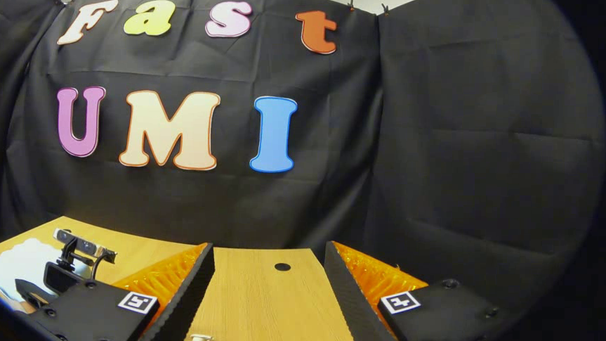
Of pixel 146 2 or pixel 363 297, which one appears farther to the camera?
pixel 146 2

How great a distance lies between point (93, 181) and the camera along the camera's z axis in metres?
0.581

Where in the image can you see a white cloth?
(16, 261)

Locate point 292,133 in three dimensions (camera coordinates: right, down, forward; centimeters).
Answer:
(-3.9, -16.0, 86.0)

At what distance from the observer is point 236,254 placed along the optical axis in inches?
28.75

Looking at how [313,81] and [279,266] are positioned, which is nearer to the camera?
[279,266]

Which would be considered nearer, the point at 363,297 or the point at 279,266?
the point at 363,297

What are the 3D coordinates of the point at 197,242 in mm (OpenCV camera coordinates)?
(-395, 329, 766)

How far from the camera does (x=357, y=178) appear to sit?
99.8 cm

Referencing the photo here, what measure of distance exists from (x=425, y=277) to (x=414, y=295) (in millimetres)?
859

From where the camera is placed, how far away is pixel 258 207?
83.7cm

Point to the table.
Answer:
(272,327)

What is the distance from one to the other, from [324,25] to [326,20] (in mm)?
51

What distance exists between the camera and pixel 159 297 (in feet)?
0.237

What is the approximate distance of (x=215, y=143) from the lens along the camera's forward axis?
75.7cm

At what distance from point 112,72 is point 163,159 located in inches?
19.28

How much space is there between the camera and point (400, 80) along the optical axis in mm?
888

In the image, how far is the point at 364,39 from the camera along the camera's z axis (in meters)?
0.952
